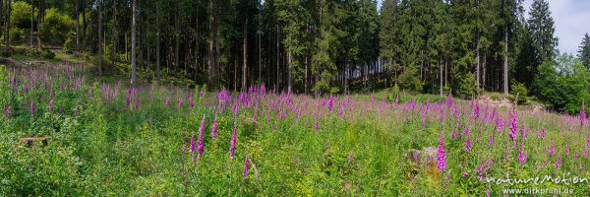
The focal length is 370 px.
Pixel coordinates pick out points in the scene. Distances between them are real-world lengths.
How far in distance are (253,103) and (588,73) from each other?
51333mm

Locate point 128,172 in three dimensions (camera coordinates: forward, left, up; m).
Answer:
(5.15, 2.30, -1.03)

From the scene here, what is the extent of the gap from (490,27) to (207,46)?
111ft

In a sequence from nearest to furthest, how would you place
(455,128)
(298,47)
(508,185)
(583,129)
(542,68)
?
(508,185) → (455,128) → (583,129) → (298,47) → (542,68)

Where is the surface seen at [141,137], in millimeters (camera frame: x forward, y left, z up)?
(6906, 2850, -719)

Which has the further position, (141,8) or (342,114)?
(141,8)

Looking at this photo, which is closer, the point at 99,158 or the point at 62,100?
the point at 99,158

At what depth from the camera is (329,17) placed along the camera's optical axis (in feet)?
119

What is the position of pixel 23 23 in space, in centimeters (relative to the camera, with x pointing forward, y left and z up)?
(4244, 3094, 856)

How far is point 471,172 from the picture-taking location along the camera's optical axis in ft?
16.7

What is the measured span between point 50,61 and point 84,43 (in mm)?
11587

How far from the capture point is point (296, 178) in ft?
17.1

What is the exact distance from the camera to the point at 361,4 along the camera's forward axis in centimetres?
5412

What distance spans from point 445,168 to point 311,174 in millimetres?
1784

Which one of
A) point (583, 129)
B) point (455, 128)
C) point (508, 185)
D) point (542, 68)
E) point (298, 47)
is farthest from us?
point (542, 68)

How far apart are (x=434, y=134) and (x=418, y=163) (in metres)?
1.47

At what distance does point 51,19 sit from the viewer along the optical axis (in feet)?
135

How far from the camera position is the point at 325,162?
6.09 m

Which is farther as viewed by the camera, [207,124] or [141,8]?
[141,8]

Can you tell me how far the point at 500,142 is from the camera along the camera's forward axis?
6008mm

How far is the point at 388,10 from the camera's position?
52.5m

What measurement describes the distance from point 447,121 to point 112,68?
30362 mm

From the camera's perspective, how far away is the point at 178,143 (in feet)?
21.3
